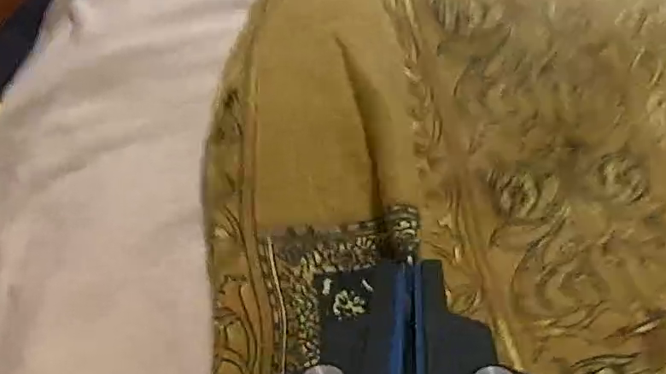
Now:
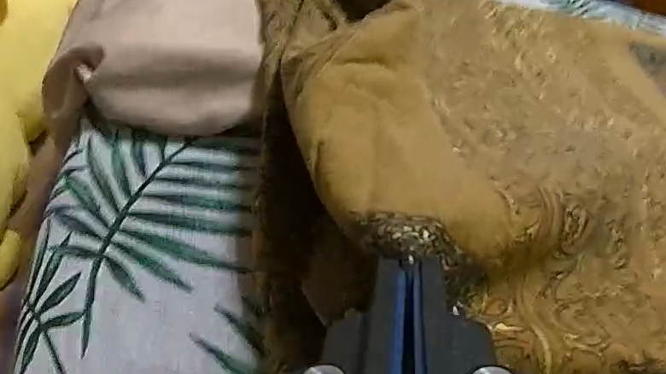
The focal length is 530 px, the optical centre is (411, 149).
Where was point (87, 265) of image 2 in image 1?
out of view
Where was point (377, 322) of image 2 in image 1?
on the gripper
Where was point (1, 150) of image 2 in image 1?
hidden
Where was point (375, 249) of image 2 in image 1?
moved
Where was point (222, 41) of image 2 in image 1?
out of view
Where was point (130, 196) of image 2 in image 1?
out of view
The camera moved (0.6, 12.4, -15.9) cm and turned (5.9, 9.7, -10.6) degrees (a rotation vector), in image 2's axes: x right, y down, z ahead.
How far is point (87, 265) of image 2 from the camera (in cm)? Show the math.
Match in image 1: out of view, so can't triangulate
Estimated depth: about 16.3 cm
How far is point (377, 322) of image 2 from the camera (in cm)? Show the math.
Match in image 1: it moves with the camera, so can't triangulate
Estimated depth: about 9.0 cm
